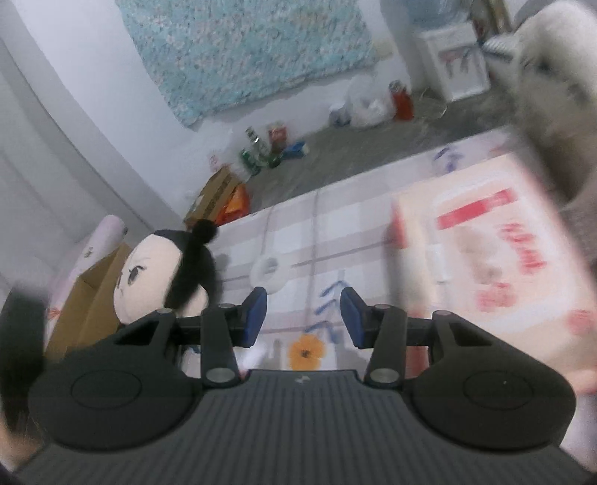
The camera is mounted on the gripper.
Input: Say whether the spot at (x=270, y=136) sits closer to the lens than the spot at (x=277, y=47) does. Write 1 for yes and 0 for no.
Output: 0
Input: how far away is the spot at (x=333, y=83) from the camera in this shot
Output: Close to 1.40 meters.
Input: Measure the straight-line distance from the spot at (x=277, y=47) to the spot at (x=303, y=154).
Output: It comes to 0.64 meters.
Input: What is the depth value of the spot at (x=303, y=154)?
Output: Depth: 1.47 meters.
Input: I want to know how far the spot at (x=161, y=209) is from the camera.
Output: 1.39 meters, roughly.
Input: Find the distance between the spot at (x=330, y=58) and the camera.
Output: Somewhere near 1.29 meters.
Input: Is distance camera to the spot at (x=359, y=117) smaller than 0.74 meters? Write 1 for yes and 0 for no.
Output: 0
